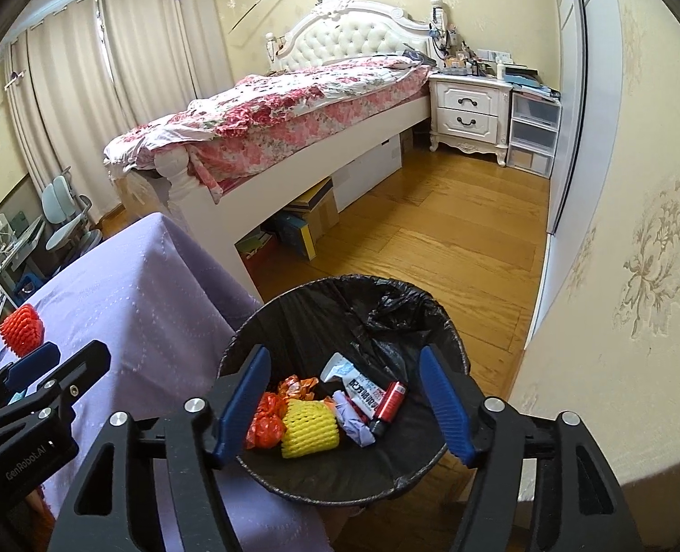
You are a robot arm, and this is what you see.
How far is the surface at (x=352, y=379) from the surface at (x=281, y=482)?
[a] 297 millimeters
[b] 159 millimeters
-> [b] 159 millimeters
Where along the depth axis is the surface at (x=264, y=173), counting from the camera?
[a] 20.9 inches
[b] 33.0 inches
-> [b] 33.0 inches
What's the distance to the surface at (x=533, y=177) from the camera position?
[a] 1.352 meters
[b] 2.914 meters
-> [a] 1.352 meters
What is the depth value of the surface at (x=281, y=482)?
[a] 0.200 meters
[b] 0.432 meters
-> [a] 0.200 meters
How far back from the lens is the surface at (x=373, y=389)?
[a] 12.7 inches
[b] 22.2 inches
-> [a] 12.7 inches
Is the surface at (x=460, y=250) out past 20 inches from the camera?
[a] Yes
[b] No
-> [a] Yes
